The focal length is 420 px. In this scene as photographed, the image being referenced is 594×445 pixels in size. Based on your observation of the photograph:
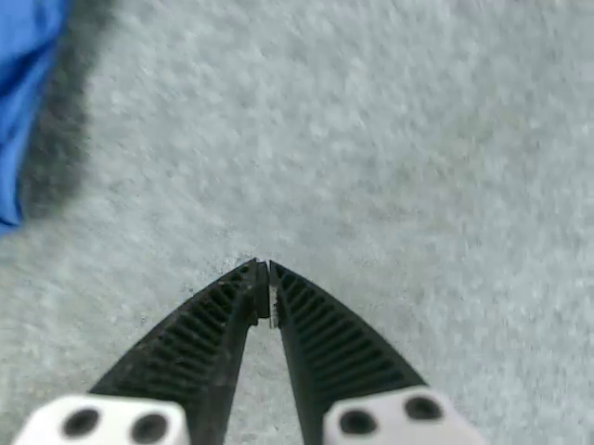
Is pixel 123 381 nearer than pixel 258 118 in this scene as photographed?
Yes

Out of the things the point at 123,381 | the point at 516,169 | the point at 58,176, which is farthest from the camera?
the point at 516,169

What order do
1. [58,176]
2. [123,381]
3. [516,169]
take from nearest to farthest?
[123,381] < [58,176] < [516,169]

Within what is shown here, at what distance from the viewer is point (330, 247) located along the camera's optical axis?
9.13 inches

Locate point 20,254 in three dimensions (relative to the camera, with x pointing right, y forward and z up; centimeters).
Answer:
(-13.0, 20.4, -1.8)

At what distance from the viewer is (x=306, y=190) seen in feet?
0.728

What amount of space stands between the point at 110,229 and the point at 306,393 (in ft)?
0.512

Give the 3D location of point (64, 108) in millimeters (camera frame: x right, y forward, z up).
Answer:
(-103, 192, 49)

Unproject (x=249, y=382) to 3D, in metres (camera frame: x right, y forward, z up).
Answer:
(-0.024, 0.242, -0.095)

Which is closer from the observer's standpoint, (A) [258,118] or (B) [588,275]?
(A) [258,118]

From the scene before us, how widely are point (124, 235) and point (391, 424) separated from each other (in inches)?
6.77

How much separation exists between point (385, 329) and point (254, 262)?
0.475 feet

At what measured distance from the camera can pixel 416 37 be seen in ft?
0.697

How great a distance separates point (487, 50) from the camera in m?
0.220

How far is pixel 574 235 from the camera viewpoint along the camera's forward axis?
256 millimetres

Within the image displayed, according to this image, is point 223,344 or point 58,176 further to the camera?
point 58,176

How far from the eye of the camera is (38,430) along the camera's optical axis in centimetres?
7.1

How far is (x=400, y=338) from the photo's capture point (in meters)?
0.255

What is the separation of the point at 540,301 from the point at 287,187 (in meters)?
0.178

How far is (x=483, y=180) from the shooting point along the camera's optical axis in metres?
0.238

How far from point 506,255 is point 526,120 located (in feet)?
0.256

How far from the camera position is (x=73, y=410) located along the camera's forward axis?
74 mm

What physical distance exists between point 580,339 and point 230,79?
274 mm
